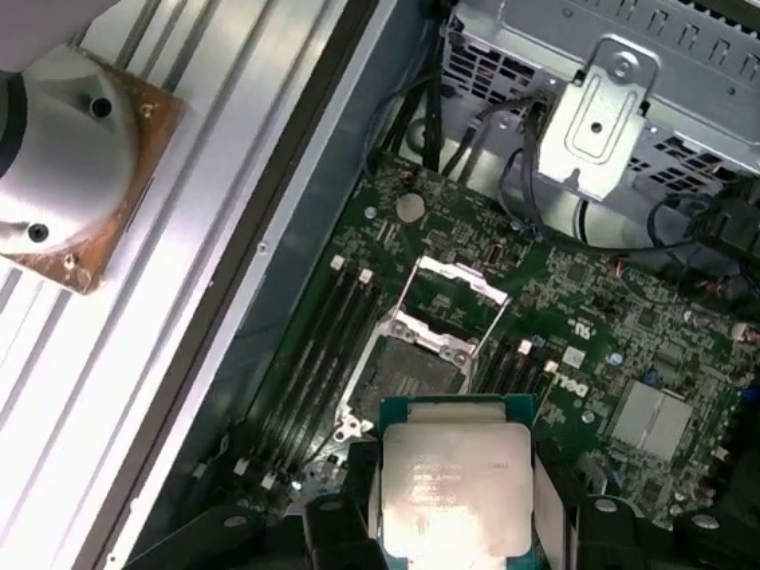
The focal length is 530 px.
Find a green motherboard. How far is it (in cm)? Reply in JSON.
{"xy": [638, 374], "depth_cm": 36.5}
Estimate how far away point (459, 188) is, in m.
0.370
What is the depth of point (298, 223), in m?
0.269
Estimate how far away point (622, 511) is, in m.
0.107
